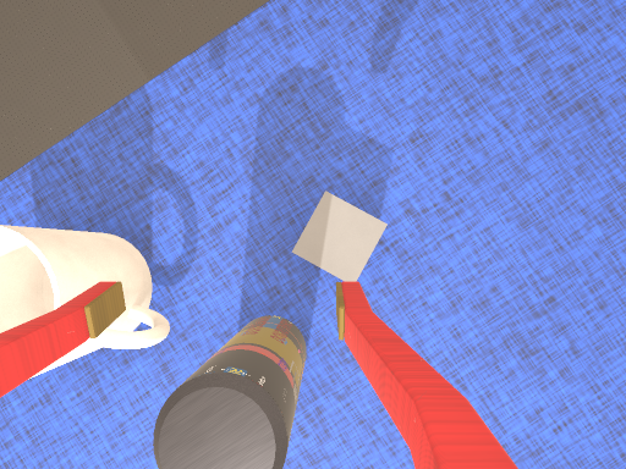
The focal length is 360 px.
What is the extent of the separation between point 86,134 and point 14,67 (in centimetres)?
128.9

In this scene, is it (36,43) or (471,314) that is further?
(36,43)

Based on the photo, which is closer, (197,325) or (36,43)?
(197,325)

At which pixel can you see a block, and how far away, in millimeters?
(339, 238), 227 millimeters

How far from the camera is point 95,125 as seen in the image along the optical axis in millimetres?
284

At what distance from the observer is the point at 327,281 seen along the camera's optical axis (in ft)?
0.888

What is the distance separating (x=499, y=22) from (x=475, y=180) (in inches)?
4.83

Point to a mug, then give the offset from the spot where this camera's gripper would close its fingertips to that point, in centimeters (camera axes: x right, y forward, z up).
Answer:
(72, 276), offset (-9.3, 3.8, 0.4)

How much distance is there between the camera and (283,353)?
0.193 meters

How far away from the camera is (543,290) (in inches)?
10.39

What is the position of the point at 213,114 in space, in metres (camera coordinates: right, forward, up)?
(-0.078, 0.280, 0.094)

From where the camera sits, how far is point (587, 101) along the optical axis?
0.269m

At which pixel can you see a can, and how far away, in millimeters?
[236, 403], 137 millimeters

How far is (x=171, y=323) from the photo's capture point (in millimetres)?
274

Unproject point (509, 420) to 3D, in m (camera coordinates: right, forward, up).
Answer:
(0.142, 0.261, -0.135)

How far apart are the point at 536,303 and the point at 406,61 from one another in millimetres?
205

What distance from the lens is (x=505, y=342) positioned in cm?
26.3

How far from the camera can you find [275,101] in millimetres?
278

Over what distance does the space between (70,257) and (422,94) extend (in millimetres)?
260
